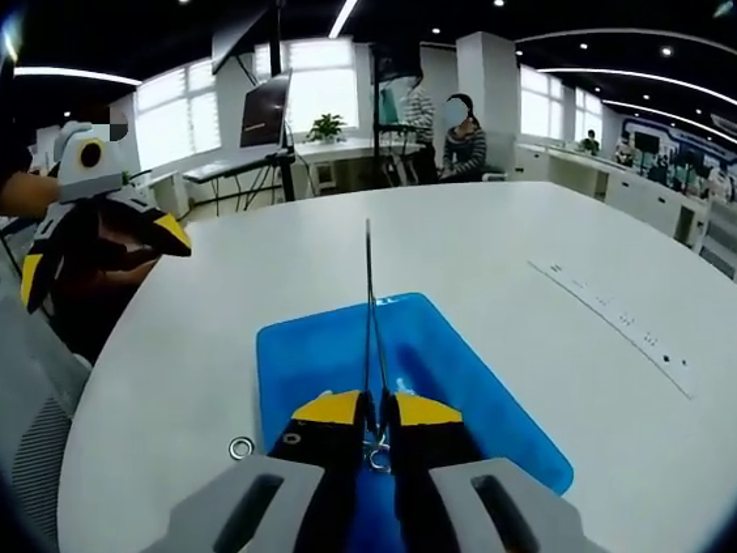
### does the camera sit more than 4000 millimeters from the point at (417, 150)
no

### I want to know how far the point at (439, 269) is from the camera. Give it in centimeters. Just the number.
33.2

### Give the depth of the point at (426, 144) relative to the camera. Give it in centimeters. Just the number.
216.9

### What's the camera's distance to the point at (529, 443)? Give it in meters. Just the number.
0.098

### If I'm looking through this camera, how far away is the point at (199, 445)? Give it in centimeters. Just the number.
14.2

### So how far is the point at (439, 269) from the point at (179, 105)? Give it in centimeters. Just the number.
488.4

